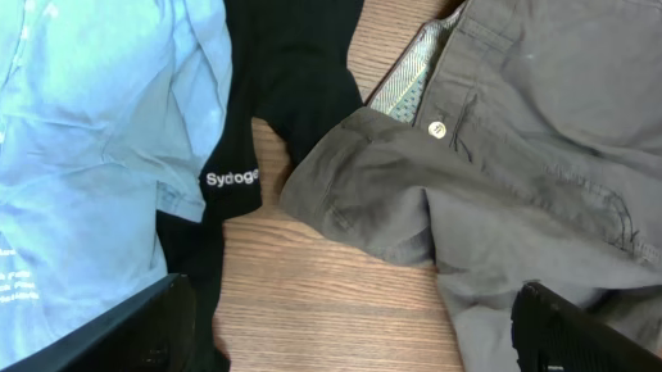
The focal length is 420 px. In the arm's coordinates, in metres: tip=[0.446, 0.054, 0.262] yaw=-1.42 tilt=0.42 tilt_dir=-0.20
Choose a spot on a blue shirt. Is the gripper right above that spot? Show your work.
Blue shirt: at (89, 40)
Spot straight below the gripper: (310, 174)
Error right in the image ≈ -0.160 m
Error up in the image ≈ 0.098 m
Image right, in the arm's axes = (cos(yaw), sin(yaw)) = (cos(-1.42), sin(-1.42)) = (0.150, -0.989)
Image up, in the arm's axes = (-sin(yaw), cos(yaw)) = (0.989, 0.150)
Move = error right · image right + error up · image up = -0.160 · (0.150, -0.989) + 0.098 · (0.989, 0.150) = (0.073, 0.173) m
New position = tip + move = (0.446, 0.054) + (0.073, 0.173) = (0.519, 0.227) m
Distance to move = √(0.073² + 0.173²) = 0.188 m
Lined up (within 0.02 m)? 0.188 ≥ 0.02, so no
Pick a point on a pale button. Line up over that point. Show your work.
Pale button: at (436, 127)
Spot straight below the gripper: (310, 174)
Error right in the image ≈ 0.113 m
Error up in the image ≈ 0.036 m
Image right, in the arm's axes = (cos(yaw), sin(yaw)) = (cos(-1.42), sin(-1.42)) = (0.150, -0.989)
Image up, in the arm's axes = (-sin(yaw), cos(yaw)) = (0.989, 0.150)
Move = error right · image right + error up · image up = 0.113 · (0.150, -0.989) + 0.036 · (0.989, 0.150) = (0.053, -0.106) m
New position = tip + move = (0.446, 0.054) + (0.053, -0.106) = (0.499, -0.052) m
Distance to move = √(0.053² + (-0.106)²) = 0.119 m
Already lined up (within 0.02 m)? 0.119 ≥ 0.02, so no
